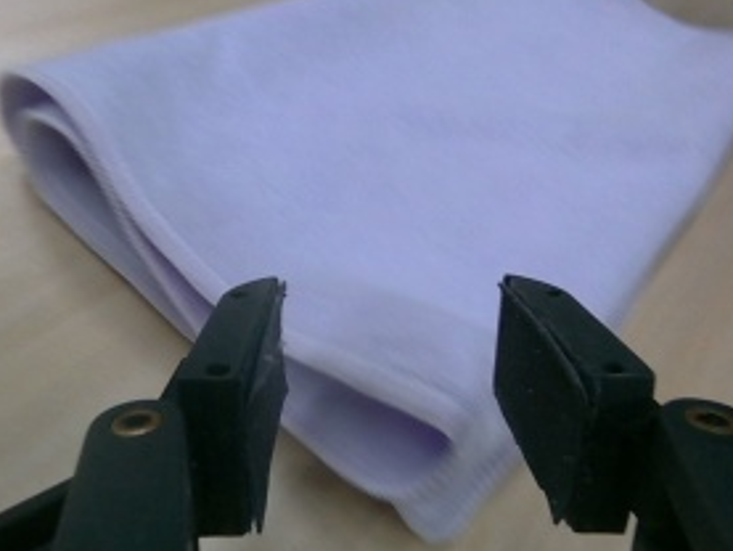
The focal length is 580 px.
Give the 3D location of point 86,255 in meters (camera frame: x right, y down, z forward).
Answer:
(-0.092, -0.006, 0.183)

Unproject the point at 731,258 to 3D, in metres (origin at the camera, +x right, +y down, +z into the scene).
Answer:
(0.173, -0.008, 0.281)

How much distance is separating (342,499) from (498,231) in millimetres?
121

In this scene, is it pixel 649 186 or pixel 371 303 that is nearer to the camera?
pixel 371 303

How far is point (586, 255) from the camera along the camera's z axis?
234 millimetres

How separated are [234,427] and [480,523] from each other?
0.115m

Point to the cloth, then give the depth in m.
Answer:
[411, 168], 0.236 m

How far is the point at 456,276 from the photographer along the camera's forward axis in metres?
0.202

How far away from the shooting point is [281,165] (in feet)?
0.700

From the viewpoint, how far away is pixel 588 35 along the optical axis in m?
0.362

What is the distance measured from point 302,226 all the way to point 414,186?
0.179 ft

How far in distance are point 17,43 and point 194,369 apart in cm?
23.3

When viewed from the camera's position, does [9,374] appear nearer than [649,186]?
Yes

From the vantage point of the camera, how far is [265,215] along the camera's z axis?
195 millimetres

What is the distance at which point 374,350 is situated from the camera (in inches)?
6.47

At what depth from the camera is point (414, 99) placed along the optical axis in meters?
0.267

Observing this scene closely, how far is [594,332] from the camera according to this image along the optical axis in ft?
0.273

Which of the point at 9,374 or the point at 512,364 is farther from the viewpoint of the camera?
the point at 9,374
